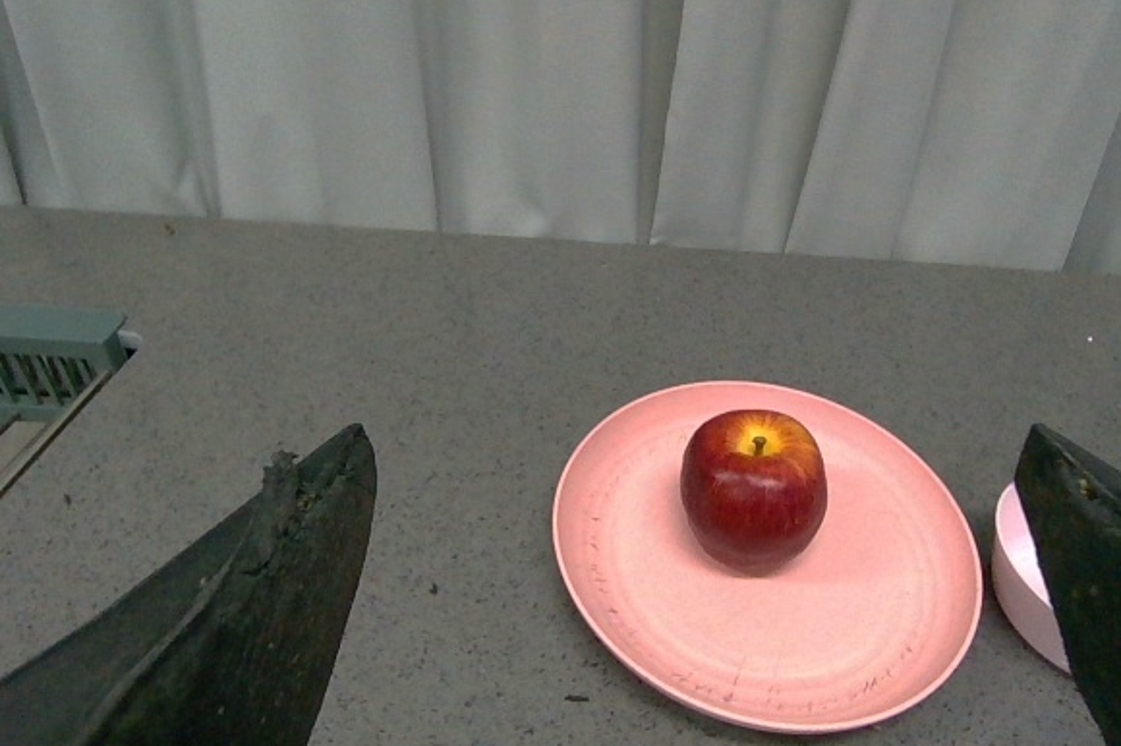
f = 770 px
Query: Which would you need a bigger bag to carry, the apple or the plate @ column 832, row 644?
Result: The plate
Query: Which would less easily pass through a narrow gap, the plate @ column 832, row 644 or the apple?
Result: The plate
